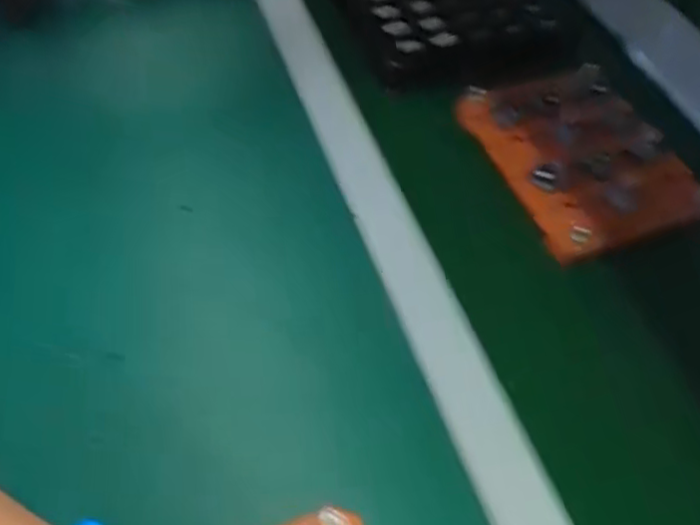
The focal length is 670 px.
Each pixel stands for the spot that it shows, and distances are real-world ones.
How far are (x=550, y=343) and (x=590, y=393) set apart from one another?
59 millimetres

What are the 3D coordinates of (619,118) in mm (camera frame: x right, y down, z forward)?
(237, -127, 588)

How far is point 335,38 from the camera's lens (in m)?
0.827

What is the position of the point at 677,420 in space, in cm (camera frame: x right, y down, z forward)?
(28.6, 13.8, 59.2)

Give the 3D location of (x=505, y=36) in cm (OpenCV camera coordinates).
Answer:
(16.0, -23.4, 69.0)

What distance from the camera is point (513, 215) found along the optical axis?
0.559 meters

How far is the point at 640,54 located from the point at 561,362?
0.377 meters

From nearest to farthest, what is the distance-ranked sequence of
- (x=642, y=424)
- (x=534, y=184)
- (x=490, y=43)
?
(x=534, y=184), (x=642, y=424), (x=490, y=43)

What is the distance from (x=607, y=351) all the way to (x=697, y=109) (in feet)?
1.383

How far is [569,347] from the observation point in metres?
0.575

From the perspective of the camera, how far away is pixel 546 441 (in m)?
0.620

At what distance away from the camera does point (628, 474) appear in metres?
0.618

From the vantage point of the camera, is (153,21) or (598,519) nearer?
(598,519)

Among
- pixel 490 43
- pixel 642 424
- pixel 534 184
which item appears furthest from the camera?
pixel 490 43

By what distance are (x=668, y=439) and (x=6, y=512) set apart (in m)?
0.527

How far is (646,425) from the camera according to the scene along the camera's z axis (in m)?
0.599

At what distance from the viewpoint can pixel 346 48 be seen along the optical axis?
84.6cm

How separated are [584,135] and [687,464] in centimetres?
30.7

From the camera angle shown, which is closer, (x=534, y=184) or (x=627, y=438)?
(x=534, y=184)

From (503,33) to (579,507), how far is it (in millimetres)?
470

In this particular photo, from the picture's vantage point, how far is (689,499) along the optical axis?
617 millimetres

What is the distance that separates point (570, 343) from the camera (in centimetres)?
57.4

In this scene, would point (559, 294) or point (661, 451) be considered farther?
point (661, 451)
